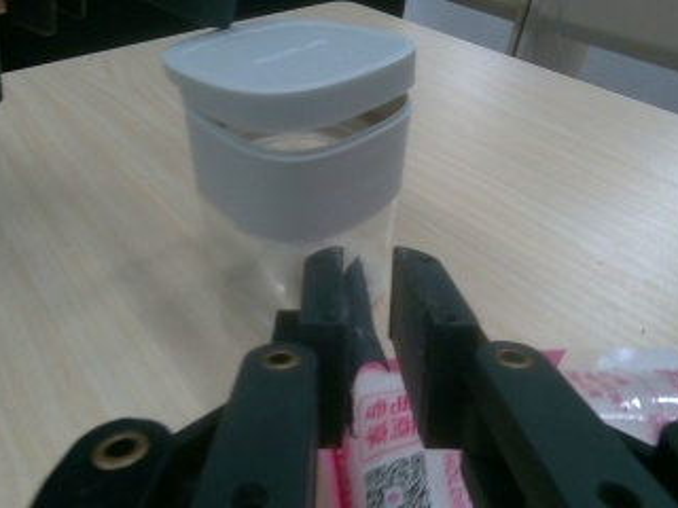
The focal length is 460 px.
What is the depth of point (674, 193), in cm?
31.2
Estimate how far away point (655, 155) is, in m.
0.348
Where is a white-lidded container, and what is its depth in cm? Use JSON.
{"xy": [293, 85], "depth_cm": 14.9}
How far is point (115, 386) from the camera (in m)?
0.197
